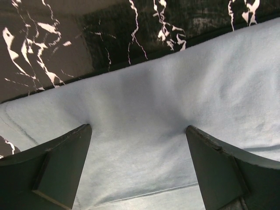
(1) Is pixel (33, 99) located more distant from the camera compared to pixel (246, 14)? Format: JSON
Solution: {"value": true}
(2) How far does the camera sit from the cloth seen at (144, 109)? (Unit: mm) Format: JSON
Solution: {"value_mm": 144}
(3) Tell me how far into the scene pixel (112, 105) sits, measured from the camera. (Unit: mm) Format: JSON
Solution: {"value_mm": 143}
